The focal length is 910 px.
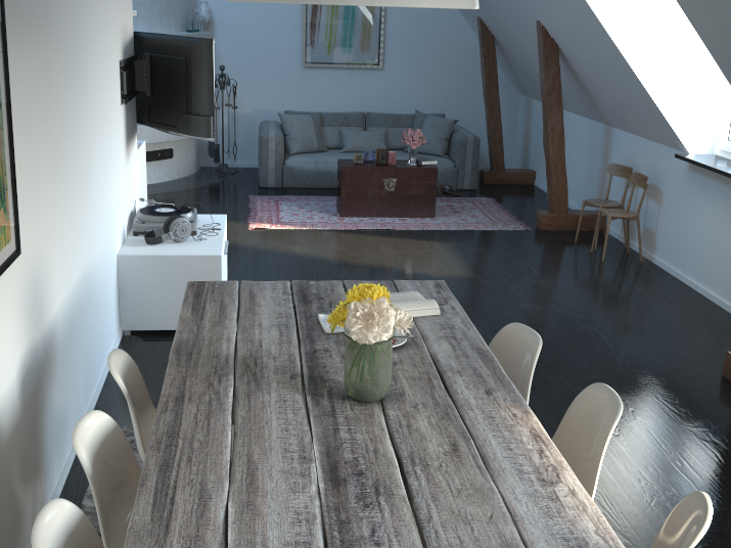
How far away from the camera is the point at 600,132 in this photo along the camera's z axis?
861cm

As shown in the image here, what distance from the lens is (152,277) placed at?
534 cm

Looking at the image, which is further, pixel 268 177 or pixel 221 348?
pixel 268 177

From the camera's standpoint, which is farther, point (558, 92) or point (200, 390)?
point (558, 92)

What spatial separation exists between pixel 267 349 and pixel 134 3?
716cm

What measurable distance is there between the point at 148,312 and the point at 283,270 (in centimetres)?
164

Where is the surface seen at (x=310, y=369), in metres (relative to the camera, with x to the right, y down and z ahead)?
(-0.18, 0.32, 3.02)

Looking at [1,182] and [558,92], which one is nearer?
[1,182]

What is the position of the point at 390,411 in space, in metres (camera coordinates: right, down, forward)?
(0.07, 0.41, 2.72)

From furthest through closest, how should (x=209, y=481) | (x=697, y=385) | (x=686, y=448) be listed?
(x=697, y=385), (x=686, y=448), (x=209, y=481)

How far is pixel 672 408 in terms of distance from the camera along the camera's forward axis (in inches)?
186

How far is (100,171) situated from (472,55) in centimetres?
716

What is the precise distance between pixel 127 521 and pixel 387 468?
859 millimetres

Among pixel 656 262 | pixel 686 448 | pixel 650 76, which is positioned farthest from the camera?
pixel 656 262

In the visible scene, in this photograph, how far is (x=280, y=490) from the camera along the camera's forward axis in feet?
7.43

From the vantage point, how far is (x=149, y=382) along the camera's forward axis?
4781 millimetres

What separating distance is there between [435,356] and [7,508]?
1.50 meters

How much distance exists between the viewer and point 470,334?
134 inches

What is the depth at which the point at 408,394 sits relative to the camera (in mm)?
2855

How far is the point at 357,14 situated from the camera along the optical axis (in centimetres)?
1067

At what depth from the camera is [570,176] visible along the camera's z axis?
941cm

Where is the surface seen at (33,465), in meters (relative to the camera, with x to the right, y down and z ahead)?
(-1.20, 0.69, 3.27)

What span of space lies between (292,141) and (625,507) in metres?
6.98
